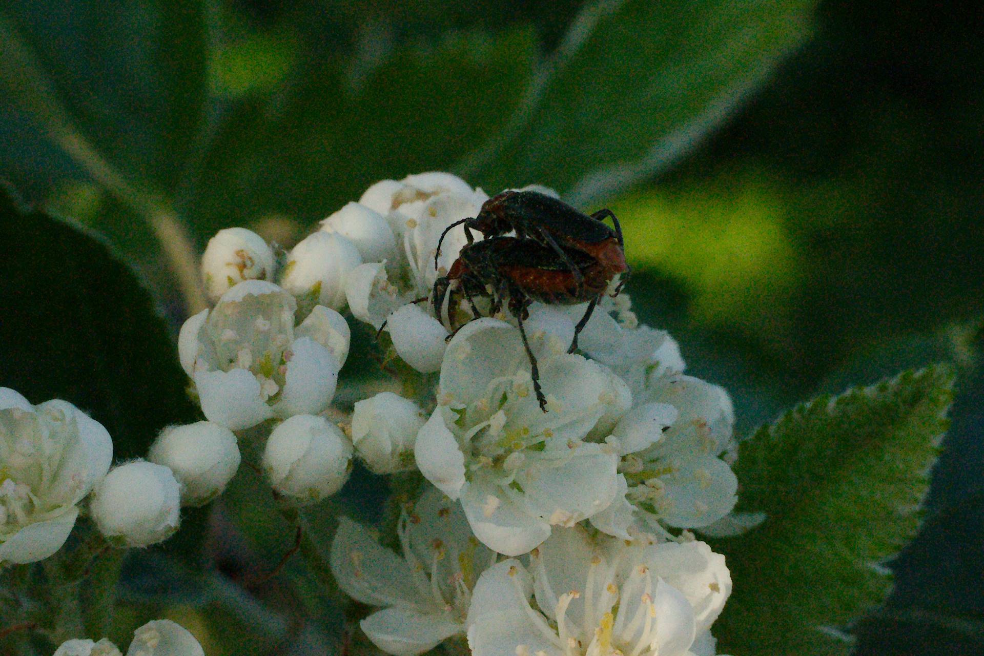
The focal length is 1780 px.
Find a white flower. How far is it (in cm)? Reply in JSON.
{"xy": [521, 437], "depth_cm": 12.0}
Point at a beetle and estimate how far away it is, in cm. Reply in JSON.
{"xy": [548, 227], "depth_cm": 11.1}
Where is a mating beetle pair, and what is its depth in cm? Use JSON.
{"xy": [534, 260], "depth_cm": 11.2}
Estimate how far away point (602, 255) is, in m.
0.110
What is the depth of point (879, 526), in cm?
11.6
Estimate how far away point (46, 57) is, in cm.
14.6
